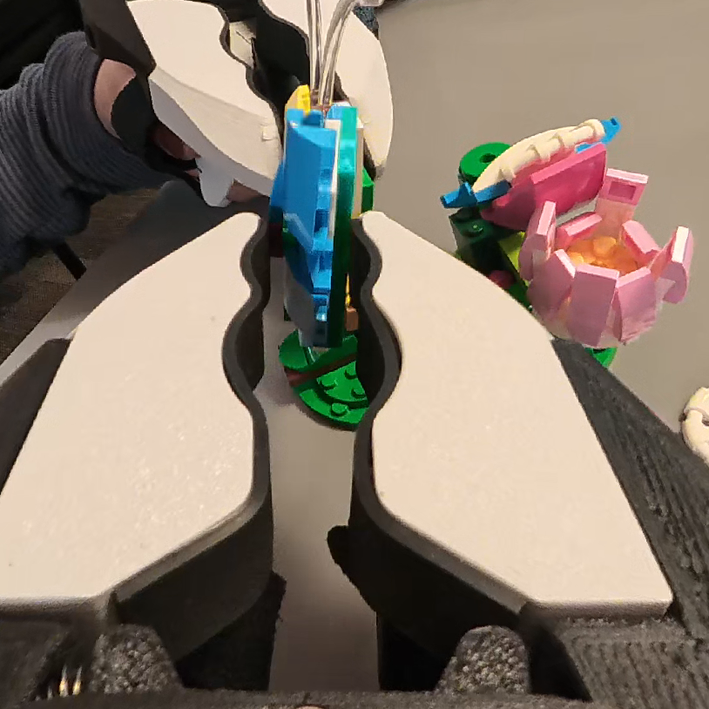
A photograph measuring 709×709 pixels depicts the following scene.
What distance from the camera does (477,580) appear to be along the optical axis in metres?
0.07

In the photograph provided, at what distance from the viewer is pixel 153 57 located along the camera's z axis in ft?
0.62

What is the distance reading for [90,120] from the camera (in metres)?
0.29

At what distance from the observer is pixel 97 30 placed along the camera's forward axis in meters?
0.20

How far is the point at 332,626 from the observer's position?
17.3 cm

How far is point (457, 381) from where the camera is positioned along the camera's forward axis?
0.09 m

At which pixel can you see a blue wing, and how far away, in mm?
[307,225], 119 mm
